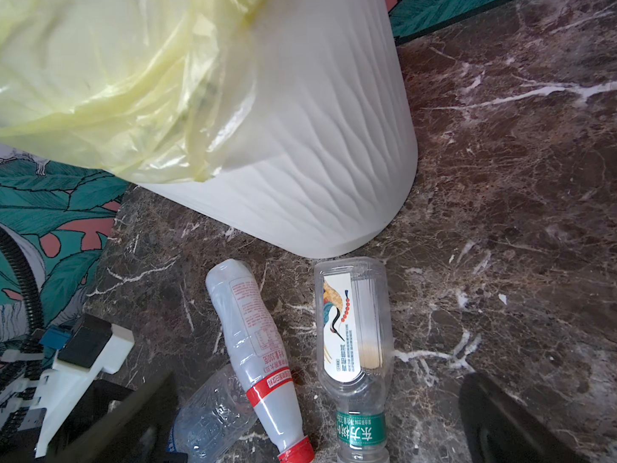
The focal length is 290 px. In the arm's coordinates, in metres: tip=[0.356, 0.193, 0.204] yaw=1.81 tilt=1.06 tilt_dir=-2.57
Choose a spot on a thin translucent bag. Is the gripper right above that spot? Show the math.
Thin translucent bag: at (66, 72)
Where the gripper would land: (431, 391)
Offset right in the picture ≈ -0.060 m
Offset up in the picture ≈ 0.094 m
Picture right, in the arm's axes = (cos(yaw), sin(yaw)) = (cos(1.81), sin(1.81)) = (-0.237, 0.972)
Picture up, in the arm's axes = (-sin(yaw), cos(yaw)) = (-0.972, -0.237)
Move = offset right × picture right + offset up × picture up = -0.060 × (-0.237, 0.972) + 0.094 × (-0.972, -0.237) = (-0.077, -0.081) m
Target = tip + move = (0.356, 0.193) + (-0.077, -0.081) = (0.279, 0.112) m
Length of the move = √((-0.077)² + (-0.081)²) = 0.112 m
Lined up (within 0.02 m)? 0.112 ≥ 0.02, so no
